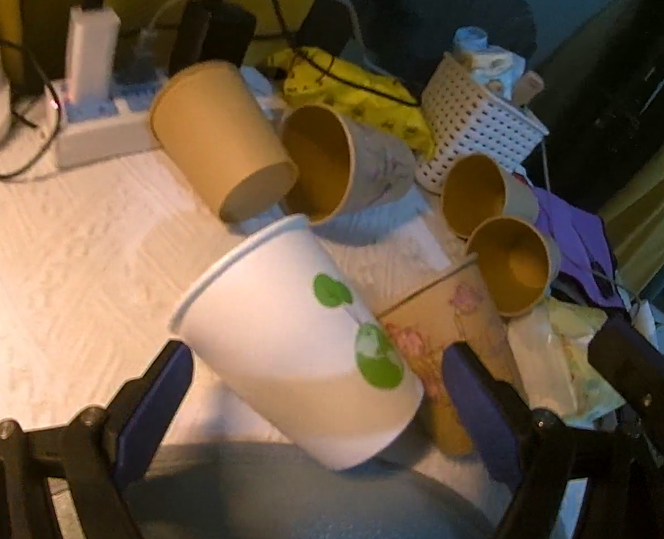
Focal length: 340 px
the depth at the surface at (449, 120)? 27 centimetres
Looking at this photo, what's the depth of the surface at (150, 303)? 14 centimetres
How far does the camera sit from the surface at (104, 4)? 13 centimetres
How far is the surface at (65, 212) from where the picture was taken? 14 centimetres
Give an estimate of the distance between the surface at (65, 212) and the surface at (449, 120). 30 centimetres
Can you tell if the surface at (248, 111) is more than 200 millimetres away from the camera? no
